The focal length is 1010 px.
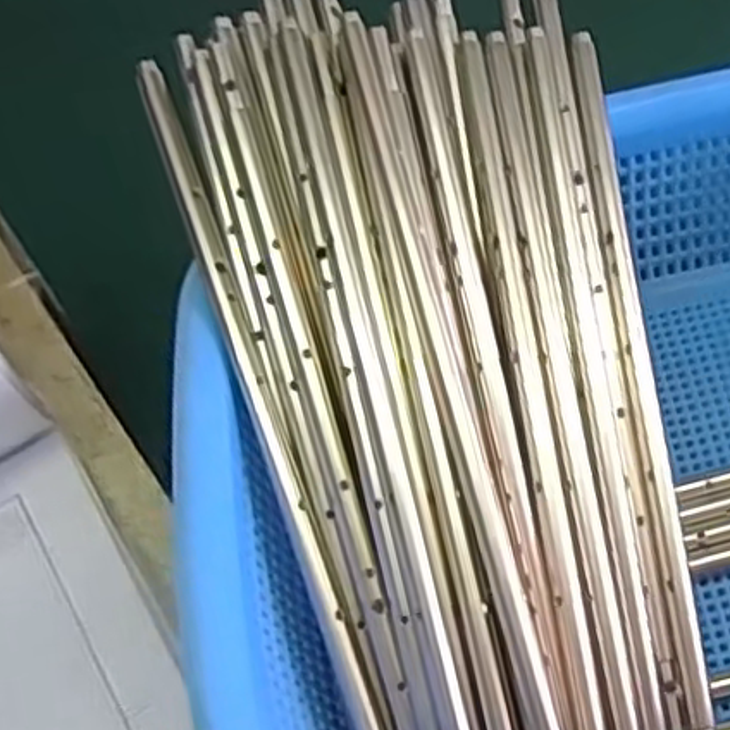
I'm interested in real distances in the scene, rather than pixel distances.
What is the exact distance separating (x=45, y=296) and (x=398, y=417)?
191 millimetres

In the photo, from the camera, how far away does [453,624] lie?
255 mm

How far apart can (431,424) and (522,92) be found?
10.2cm

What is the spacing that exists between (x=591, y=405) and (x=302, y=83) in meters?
0.117

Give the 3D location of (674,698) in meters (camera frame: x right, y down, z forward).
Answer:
(0.083, 0.090, 0.256)

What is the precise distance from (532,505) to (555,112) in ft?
0.375

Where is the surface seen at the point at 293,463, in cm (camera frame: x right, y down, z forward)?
(-1.8, 2.8, 27.8)

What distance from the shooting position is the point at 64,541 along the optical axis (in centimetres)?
33.7

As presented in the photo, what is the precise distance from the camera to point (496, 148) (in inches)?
11.57

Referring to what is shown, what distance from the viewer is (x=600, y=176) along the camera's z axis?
0.964ft

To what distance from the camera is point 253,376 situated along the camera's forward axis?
0.936 ft

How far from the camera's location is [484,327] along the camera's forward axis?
0.915 ft

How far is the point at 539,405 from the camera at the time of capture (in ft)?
0.896

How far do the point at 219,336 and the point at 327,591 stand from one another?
0.076 m

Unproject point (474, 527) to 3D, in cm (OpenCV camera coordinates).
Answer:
(2.9, 4.3, 26.3)

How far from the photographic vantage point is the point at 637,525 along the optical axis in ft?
0.879

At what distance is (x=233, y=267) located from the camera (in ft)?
0.967
